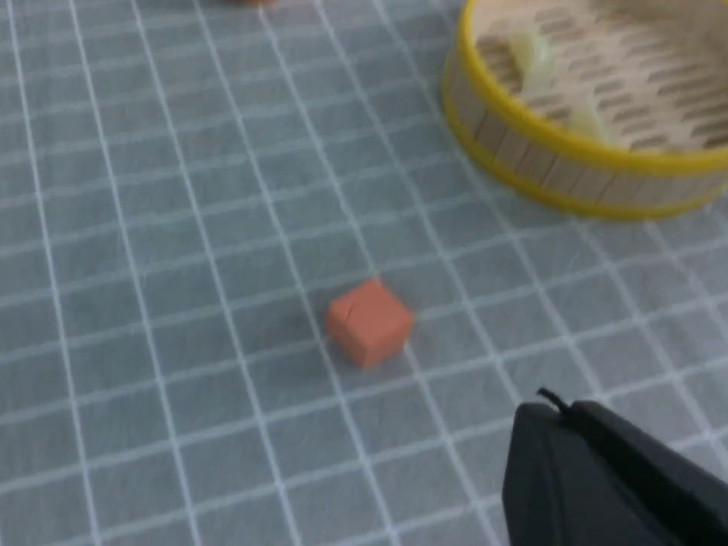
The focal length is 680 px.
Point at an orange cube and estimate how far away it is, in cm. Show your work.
Location: (368, 323)
Edges: (343, 349), (396, 296)
Apparent size = sqrt((396 - 343)^2 + (349 - 296)^2) = 75 px
Physical size ≈ 4.3 cm
Depth = focal length * physical size / apparent size = 680 * 4.3 / 75 = 39.0 cm
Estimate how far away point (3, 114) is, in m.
0.498
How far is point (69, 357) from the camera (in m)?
0.400
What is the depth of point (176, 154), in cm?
48.4
